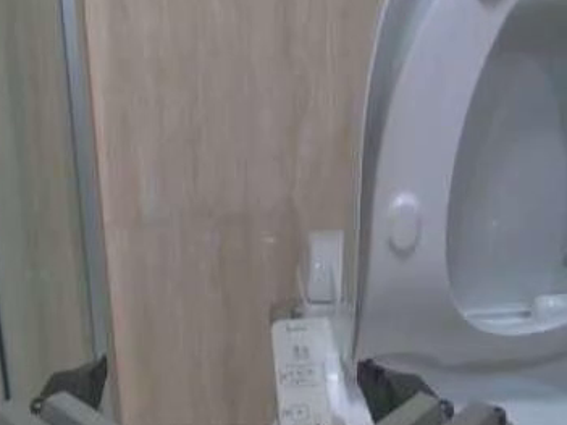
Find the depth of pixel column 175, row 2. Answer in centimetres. I'd say 91.5 centimetres.
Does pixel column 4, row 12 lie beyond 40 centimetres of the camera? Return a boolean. true
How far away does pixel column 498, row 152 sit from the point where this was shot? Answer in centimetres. I'd say 71.8 centimetres.
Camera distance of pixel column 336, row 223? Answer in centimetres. About 101.1 centimetres.
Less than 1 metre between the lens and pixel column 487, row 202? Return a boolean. true
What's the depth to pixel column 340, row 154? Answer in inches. The depth is 39.1 inches.
